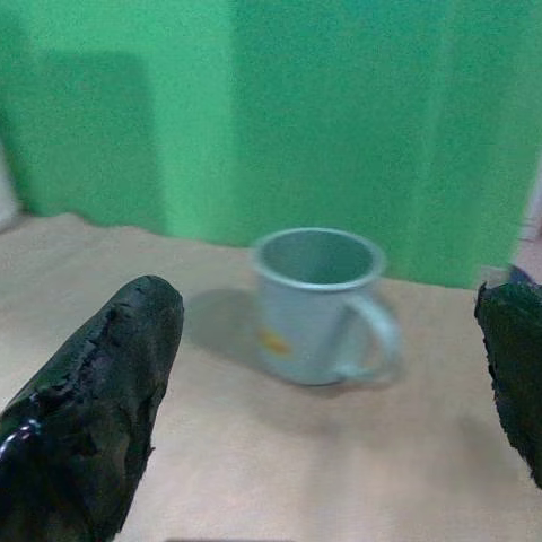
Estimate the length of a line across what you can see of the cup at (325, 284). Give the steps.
True size ≈ 10.5 cm
Opposite edges: (323, 228), (329, 384)
Apparent size = sqrt((329 - 323)^2 + (384 - 228)^2) = 156 px
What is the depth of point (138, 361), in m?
0.077
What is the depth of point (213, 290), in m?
0.400
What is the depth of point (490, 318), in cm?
9.1
